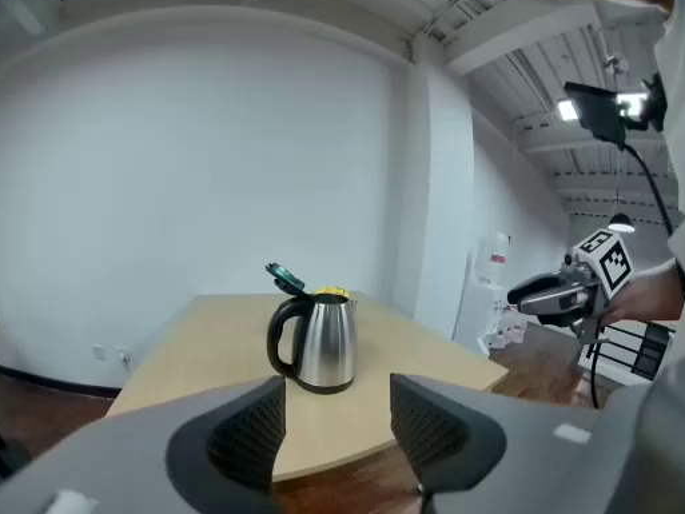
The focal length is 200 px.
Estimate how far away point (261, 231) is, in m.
1.100
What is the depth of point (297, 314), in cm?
40.7
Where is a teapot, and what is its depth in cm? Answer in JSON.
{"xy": [318, 342], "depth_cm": 39.7}
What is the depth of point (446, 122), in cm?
120.2
